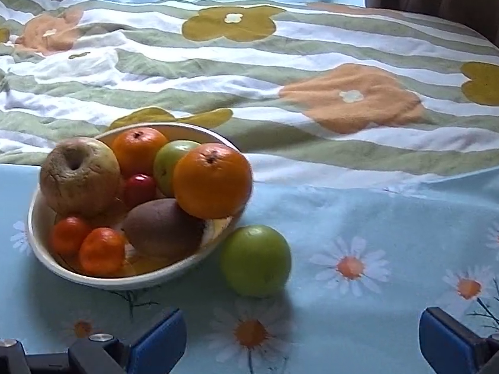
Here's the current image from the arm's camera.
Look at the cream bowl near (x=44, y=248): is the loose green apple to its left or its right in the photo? Right
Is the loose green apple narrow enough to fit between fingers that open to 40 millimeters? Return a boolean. False
